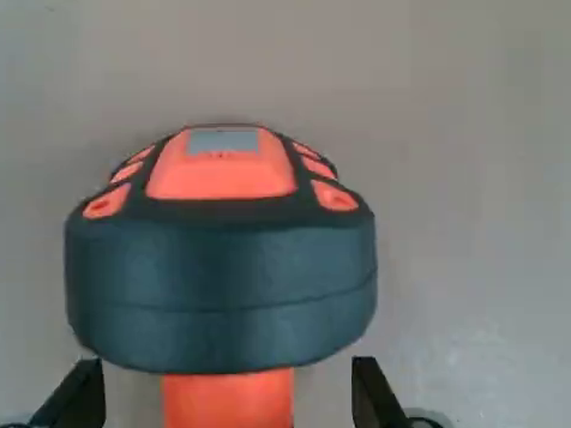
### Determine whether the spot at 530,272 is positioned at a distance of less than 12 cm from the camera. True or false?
false

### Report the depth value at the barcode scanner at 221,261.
8 cm

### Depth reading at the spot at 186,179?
10 cm

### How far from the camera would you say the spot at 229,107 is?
17 cm

